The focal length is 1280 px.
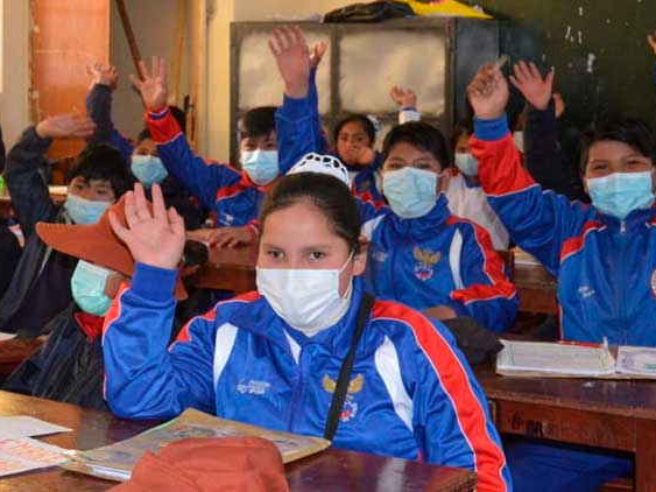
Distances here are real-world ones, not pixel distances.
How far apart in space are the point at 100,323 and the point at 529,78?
200 cm

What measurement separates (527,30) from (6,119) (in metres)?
4.34

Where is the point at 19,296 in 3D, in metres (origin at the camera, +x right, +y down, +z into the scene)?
(-1.16, 0.19, 4.79)

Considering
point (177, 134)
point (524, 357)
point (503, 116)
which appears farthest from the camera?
point (177, 134)

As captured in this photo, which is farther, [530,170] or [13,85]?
[13,85]

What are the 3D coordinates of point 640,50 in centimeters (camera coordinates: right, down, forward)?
(198, -124, 808)

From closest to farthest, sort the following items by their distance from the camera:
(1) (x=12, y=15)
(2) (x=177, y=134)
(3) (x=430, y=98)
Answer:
(2) (x=177, y=134) → (3) (x=430, y=98) → (1) (x=12, y=15)

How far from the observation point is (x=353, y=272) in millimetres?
2511

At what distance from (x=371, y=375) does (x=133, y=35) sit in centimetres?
930

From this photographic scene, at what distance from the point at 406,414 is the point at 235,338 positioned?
37 cm

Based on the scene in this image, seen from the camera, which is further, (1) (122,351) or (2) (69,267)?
(2) (69,267)

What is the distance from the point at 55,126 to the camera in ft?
17.6

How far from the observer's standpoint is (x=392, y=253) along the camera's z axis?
174 inches

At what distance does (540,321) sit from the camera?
5357 millimetres

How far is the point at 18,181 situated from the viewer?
543cm

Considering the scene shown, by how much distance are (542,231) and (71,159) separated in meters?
6.66

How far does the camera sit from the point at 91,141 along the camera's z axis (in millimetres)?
7216

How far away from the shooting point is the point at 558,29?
851cm

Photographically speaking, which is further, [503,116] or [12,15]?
[12,15]

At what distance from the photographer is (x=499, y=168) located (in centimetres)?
399

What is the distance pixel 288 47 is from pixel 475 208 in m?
1.79

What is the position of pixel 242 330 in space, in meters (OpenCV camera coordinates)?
(-0.16, 0.16, 2.46)

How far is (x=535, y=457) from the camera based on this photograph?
338 centimetres
